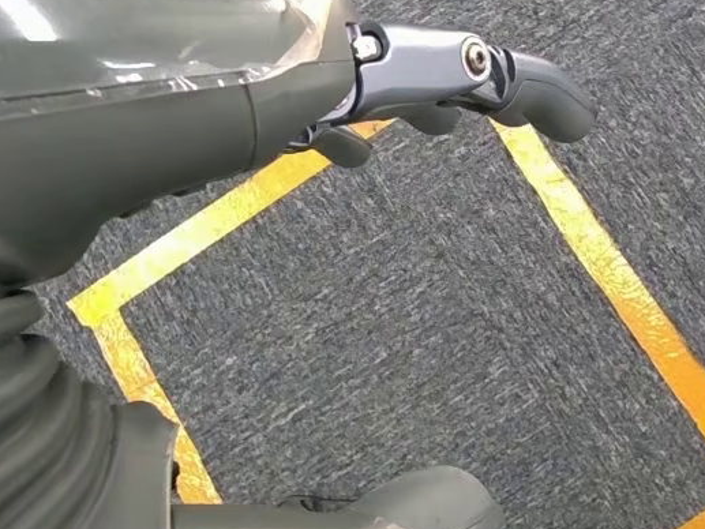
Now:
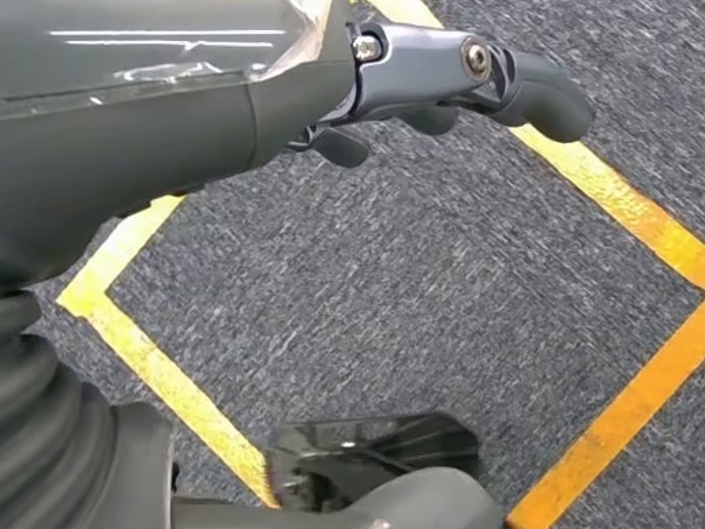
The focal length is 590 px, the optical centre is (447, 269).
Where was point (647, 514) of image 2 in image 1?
out of view
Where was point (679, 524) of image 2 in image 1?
out of view
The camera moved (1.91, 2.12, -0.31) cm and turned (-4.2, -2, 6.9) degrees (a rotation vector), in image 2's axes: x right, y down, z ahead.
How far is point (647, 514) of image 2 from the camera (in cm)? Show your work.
Same point in image 1: out of view, so can't triangulate
Depth ≈ 33.2 cm
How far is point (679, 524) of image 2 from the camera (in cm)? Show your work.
Same point in image 1: out of view, so can't triangulate
Depth ≈ 33.3 cm
